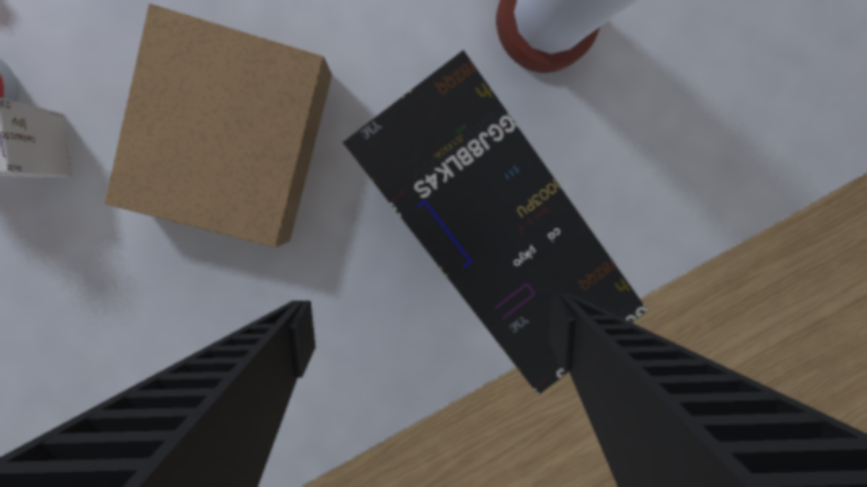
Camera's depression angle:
82 degrees
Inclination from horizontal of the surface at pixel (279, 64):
0 degrees
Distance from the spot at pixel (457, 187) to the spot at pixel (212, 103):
26.2 cm
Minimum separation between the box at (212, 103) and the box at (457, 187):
5.3 cm
